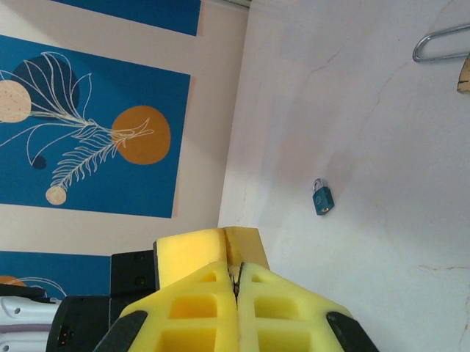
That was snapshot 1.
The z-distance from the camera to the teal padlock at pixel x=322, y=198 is 32.4 cm.
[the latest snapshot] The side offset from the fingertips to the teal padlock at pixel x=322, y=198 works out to 9.6 cm to the right.
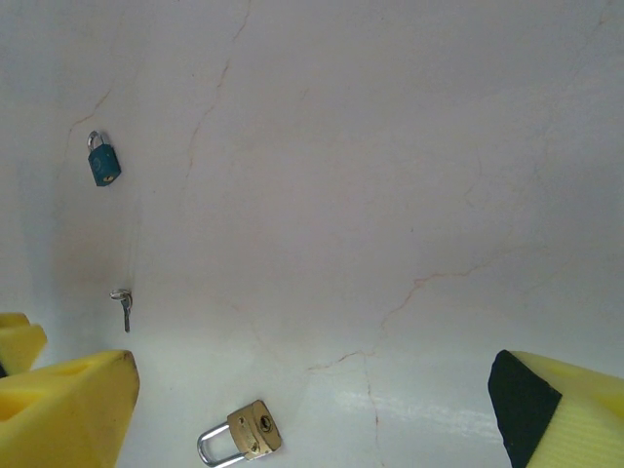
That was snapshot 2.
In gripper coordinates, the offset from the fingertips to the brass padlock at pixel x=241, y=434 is 4.4 cm to the left, 13.9 cm down and 8.2 cm forward.
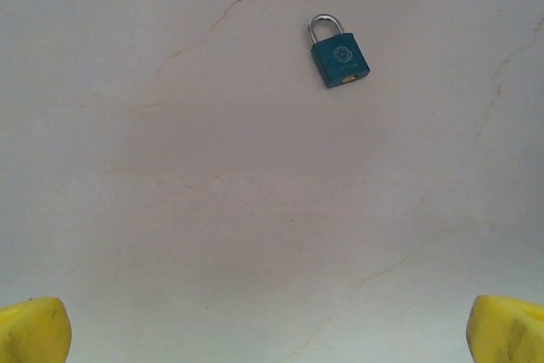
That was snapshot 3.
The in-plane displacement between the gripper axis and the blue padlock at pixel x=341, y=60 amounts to 4.0 cm to the right and 3.3 cm up.
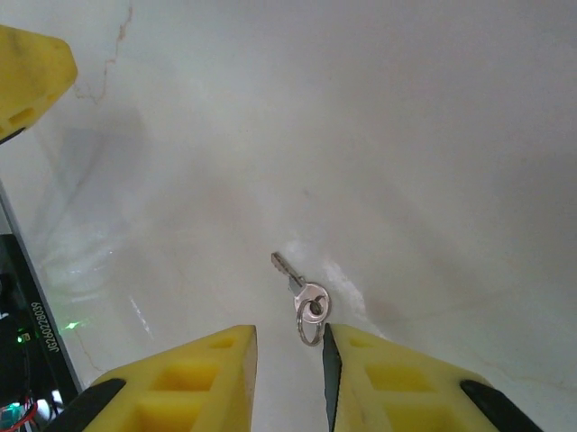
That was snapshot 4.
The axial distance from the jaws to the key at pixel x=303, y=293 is 3.3 cm.
